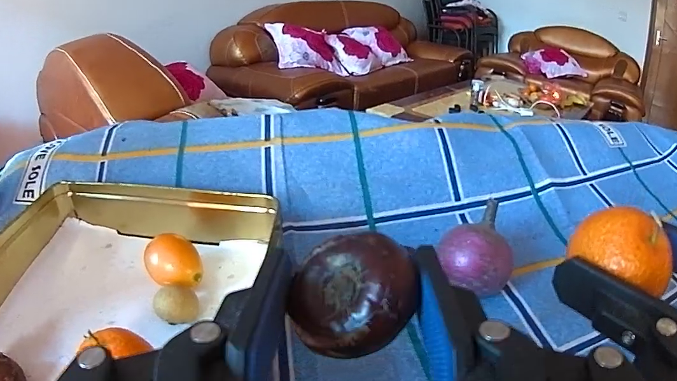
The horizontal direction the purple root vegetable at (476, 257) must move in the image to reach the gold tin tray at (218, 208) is left.
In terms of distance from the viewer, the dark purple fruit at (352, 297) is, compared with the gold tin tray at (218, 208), closer.
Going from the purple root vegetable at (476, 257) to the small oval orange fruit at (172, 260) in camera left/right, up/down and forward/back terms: 19 cm left, 0 cm down and 1 cm back.
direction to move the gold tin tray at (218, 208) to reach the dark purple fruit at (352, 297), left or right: right
